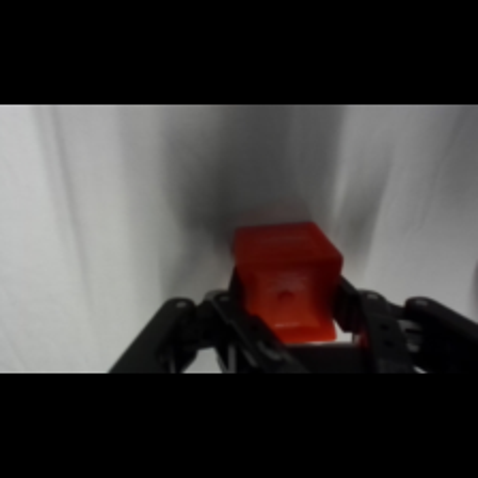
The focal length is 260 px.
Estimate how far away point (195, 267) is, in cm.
18.7
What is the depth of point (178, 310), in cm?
10.4
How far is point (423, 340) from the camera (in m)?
0.11
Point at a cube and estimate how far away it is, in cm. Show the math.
Pixel: (284, 280)
Endpoints: (242, 282), (336, 282)
Apparent size = 336 − 242 = 94 px
Physical size ≈ 4.7 cm
Distance = focal length × physical size / apparent size = 260 × 4.7 / 94 = 13.0 cm
